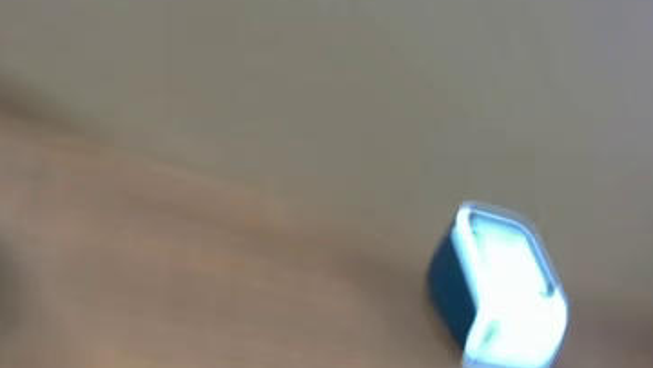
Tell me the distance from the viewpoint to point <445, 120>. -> around 63.1 centimetres
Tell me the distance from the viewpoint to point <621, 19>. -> around 60.6 centimetres
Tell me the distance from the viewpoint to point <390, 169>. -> around 65.0 centimetres
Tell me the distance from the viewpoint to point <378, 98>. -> around 61.3 centimetres
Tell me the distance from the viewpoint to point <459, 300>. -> around 51.7 centimetres
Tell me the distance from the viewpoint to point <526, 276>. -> around 52.5 centimetres
